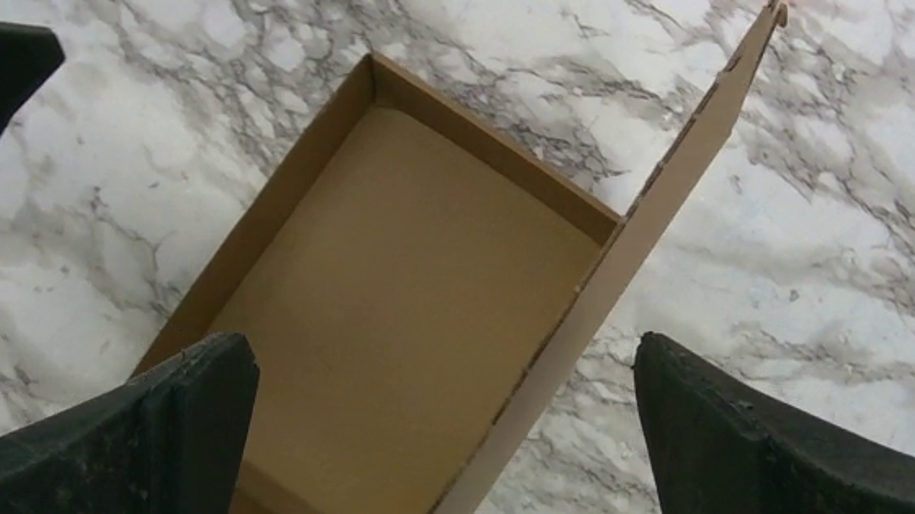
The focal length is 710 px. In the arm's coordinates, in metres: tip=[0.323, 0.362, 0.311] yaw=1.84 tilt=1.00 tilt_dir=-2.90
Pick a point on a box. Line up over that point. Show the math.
Box: pixel (399, 302)
Going straight down, the gripper lands at: (444, 346)
Error right in the picture ≈ -0.027 m
Error up in the picture ≈ 0.027 m
Picture right, in the arm's axes = (cos(yaw), sin(yaw)) = (cos(1.84), sin(1.84)) = (-0.266, 0.964)
Picture up, in the arm's axes = (-sin(yaw), cos(yaw)) = (-0.964, -0.266)
Move = error right × picture right + error up × picture up = -0.027 × (-0.266, 0.964) + 0.027 × (-0.964, -0.266) = (-0.019, -0.033) m
Target = tip + move = (0.323, 0.362) + (-0.019, -0.033) = (0.304, 0.329) m
Length of the move = √((-0.019)² + (-0.033)²) = 0.038 m
Lined up before moving (within 0.02 m)? 0.038 ≥ 0.02, so no
